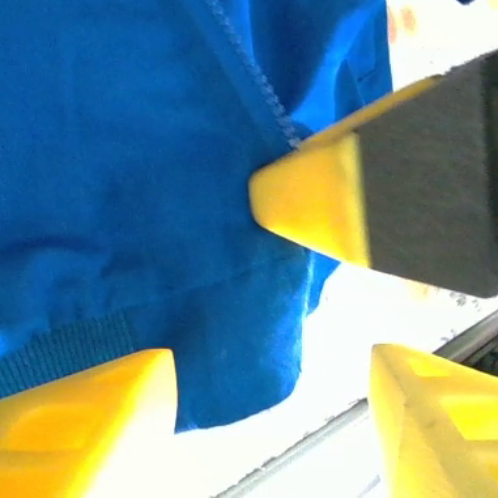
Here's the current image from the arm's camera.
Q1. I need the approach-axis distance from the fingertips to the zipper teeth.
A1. 7.5 centimeters.

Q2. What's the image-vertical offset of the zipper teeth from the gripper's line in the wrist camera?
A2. 1.9 centimeters up.

